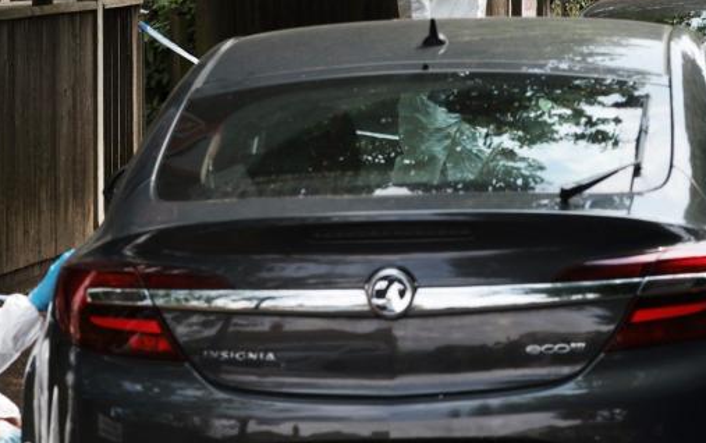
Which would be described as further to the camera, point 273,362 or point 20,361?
point 20,361

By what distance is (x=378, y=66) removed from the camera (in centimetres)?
1260

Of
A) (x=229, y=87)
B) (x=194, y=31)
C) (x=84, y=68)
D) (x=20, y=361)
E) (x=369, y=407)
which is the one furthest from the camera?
(x=194, y=31)

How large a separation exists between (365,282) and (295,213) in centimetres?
29

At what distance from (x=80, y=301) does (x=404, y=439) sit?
86cm

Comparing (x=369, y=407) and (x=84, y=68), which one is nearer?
(x=369, y=407)

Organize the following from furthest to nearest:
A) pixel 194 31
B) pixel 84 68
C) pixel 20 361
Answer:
pixel 194 31, pixel 84 68, pixel 20 361

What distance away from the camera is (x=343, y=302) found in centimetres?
1076

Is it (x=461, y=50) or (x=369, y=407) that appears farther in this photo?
(x=461, y=50)

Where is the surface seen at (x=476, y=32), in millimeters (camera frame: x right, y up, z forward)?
(329, 501, 13440)

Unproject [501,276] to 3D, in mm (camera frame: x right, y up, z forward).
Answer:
(316, -117, 10746)

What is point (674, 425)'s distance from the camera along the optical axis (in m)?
10.7

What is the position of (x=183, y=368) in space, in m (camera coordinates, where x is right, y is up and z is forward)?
(-0.36, -0.32, 10.87)

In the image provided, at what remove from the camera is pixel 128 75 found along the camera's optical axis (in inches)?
1093

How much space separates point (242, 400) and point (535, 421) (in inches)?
24.8

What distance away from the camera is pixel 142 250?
11034mm

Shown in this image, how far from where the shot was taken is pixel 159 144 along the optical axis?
12.1 m

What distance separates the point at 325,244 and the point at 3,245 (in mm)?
13227

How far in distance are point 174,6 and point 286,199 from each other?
25132 mm

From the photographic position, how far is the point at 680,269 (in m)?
10.8

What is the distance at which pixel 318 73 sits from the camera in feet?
41.4

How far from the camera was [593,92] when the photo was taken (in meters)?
12.3

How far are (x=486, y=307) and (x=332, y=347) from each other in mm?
344
